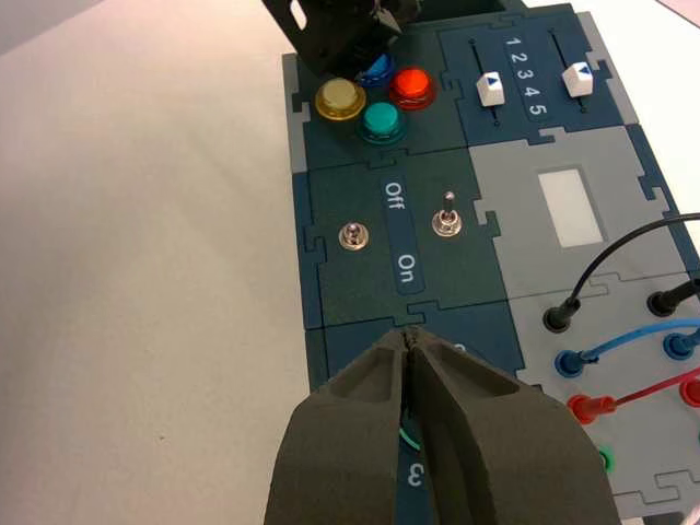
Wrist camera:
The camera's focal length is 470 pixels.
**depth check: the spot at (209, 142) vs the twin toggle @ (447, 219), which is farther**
The spot at (209, 142).

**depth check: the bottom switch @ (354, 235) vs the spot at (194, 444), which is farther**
The spot at (194, 444).

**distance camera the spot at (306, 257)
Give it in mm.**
268 millimetres.

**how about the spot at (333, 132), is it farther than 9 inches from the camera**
Yes.

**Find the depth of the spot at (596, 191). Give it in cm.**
26.5 centimetres.

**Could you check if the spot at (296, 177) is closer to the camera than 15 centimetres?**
No.

